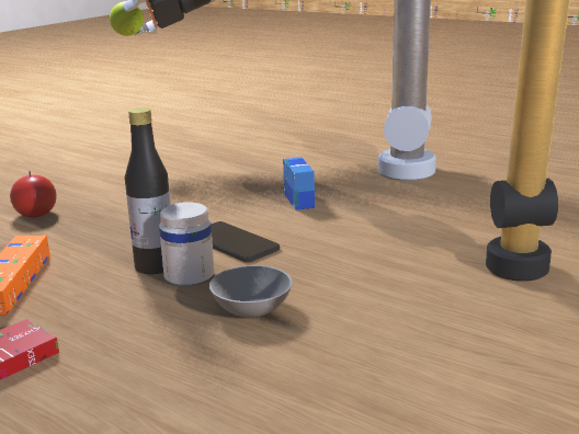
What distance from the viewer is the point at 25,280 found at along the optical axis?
1043 millimetres

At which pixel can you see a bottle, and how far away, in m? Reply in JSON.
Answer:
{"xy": [145, 193], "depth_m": 1.035}

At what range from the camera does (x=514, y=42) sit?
2.807 metres

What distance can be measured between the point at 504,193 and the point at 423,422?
371 millimetres

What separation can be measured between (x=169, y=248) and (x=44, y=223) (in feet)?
1.184

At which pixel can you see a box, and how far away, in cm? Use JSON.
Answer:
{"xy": [8, 276], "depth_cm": 100.2}

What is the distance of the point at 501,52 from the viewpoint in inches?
103.58

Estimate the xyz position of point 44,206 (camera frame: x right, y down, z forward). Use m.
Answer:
(-0.414, -0.018, 1.277)

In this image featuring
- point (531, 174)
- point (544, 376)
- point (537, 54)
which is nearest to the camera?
point (544, 376)

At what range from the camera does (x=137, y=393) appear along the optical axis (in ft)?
2.650

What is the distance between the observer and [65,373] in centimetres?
84.8

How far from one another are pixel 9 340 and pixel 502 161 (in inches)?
39.83

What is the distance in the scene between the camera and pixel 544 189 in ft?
3.306

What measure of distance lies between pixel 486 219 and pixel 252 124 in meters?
0.759

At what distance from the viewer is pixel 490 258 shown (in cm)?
105.0

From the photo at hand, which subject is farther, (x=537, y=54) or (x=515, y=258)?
(x=515, y=258)

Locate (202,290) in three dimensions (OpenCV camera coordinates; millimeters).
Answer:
(-118, 100, 1028)

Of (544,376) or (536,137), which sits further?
(536,137)

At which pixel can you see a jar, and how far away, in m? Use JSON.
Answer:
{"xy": [186, 243], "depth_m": 1.012}

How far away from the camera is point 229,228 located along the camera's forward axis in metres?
1.210
